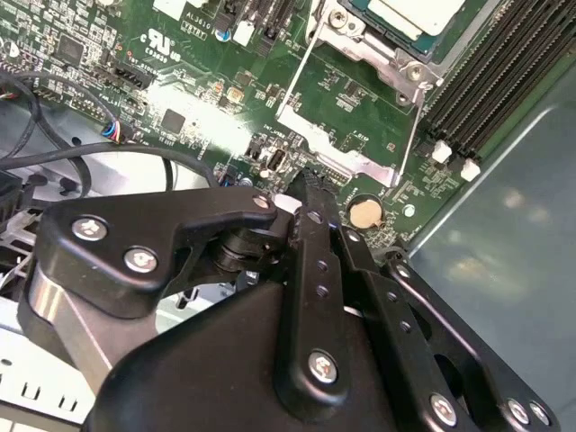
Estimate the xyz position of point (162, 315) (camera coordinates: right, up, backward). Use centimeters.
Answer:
(-5.3, -4.4, -15.4)

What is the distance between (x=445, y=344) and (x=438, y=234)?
13.1cm

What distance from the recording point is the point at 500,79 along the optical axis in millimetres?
180

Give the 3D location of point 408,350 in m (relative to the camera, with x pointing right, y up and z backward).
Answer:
(0.026, -0.029, -0.077)

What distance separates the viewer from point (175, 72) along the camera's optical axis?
7.16 inches

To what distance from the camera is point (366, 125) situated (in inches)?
7.67

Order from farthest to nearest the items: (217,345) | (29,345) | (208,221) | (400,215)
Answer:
(400,215)
(29,345)
(208,221)
(217,345)

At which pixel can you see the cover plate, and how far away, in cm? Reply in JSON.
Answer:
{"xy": [329, 150], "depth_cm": 20.2}

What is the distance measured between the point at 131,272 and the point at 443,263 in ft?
0.680

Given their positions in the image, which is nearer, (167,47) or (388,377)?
(388,377)

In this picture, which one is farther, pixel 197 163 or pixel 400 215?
pixel 400 215

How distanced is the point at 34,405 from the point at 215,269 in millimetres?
160

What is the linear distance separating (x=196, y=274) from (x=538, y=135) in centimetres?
18.4

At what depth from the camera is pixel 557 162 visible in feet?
0.596

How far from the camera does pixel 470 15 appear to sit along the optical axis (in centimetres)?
16.6

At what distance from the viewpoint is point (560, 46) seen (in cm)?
17.2

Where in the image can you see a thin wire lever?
[295, 78]

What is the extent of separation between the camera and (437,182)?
21.1 cm

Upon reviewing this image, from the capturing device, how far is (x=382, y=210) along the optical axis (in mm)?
215
